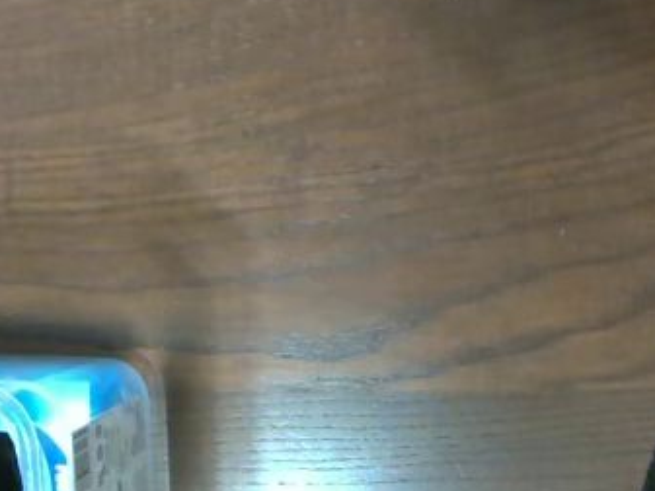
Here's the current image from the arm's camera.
Quick one: depth of the spot at pixel (615, 213), in cm?
23.9 centimeters
I want to know how far the spot at pixel (369, 104) is from the camera. [cm]
25.9 centimeters
What's the depth to the spot at pixel (418, 427), in cm?
25.6 centimeters
